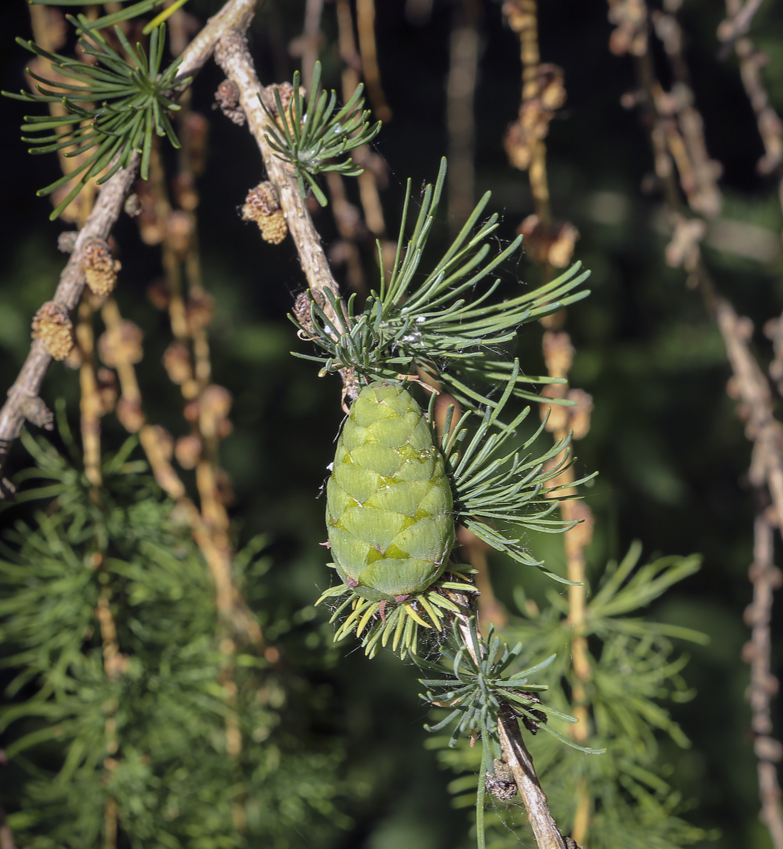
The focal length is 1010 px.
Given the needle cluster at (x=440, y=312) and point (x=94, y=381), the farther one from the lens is point (x=94, y=381).
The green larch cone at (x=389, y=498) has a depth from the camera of 0.143 meters.
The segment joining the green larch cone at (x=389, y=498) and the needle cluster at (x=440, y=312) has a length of 0.034 meters.
